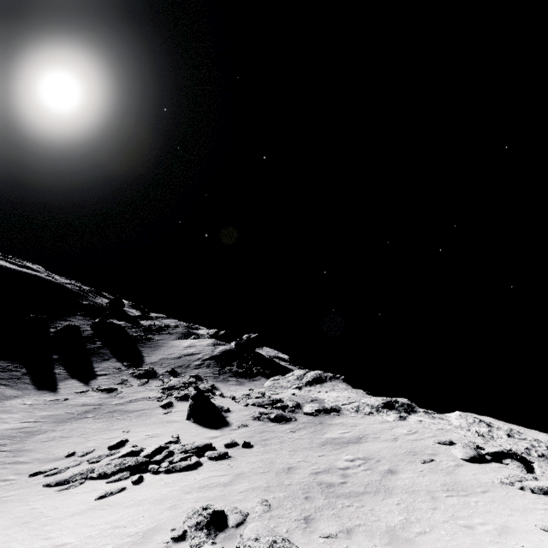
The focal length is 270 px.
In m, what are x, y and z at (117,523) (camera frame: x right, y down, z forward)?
(-4.61, 7.36, 8.08)

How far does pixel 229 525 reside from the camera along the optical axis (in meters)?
7.54

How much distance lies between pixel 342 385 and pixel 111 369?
27.5 metres

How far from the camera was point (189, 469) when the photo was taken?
12164mm

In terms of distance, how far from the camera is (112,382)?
29.6 metres

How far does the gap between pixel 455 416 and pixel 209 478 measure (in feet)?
59.3

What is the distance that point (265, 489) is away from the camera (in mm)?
9672

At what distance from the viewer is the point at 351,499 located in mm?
9195

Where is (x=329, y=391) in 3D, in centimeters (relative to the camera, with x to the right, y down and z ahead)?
(592, 1263, 2939)

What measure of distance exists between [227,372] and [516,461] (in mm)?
28460

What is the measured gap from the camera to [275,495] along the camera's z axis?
30.3 feet

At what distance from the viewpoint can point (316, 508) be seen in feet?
27.9

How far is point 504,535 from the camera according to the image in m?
7.30

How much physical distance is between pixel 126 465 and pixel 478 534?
524 inches

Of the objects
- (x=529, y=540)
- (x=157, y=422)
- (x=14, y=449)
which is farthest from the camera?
(x=157, y=422)

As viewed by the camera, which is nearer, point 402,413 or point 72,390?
point 402,413

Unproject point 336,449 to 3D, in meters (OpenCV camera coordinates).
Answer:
(3.28, 9.24, 14.46)

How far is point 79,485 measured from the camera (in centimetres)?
1134

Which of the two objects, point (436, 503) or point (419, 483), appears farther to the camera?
point (419, 483)

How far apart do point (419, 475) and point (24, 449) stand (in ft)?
67.5

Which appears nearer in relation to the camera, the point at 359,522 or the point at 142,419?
the point at 359,522

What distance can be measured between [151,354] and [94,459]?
26.4 meters

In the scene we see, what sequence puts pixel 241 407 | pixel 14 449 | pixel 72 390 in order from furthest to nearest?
pixel 72 390
pixel 241 407
pixel 14 449
